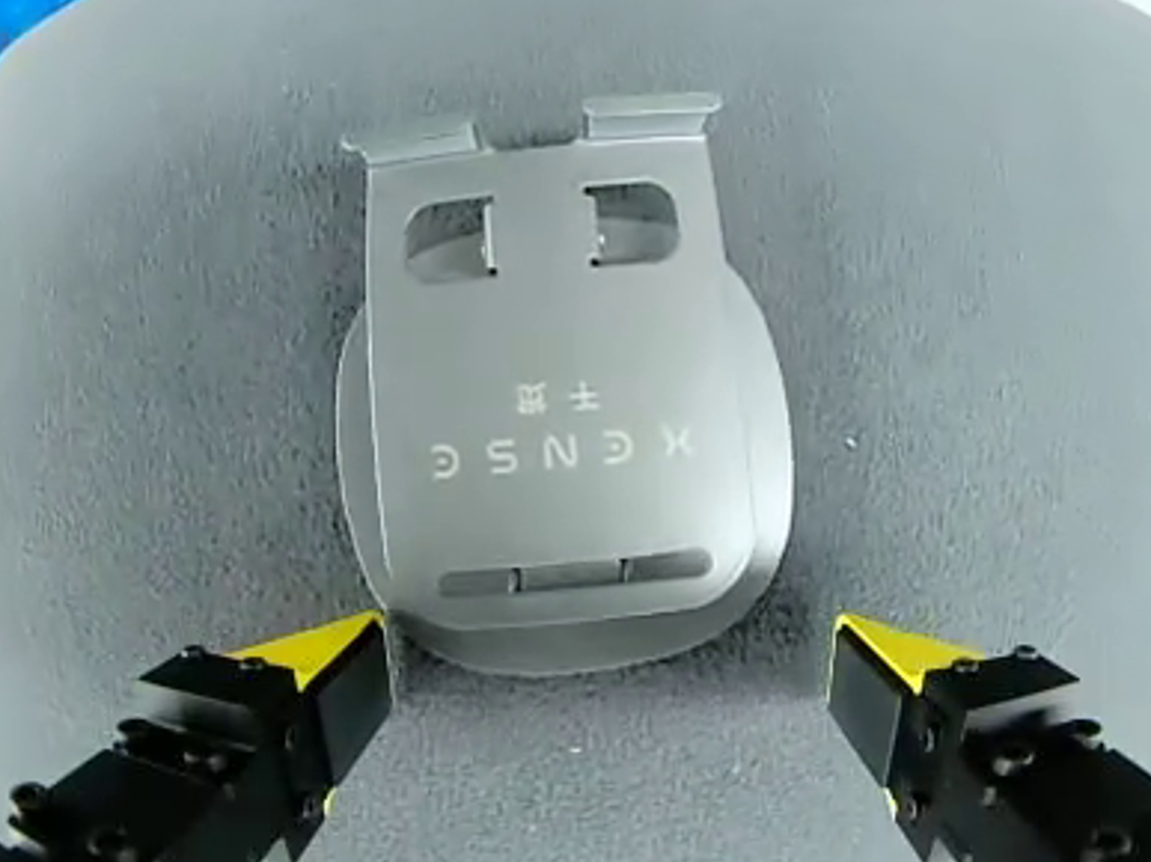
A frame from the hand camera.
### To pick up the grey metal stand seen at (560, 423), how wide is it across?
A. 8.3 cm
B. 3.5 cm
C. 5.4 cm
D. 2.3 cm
A. 8.3 cm

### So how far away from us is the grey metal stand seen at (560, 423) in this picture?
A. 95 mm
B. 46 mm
A. 95 mm

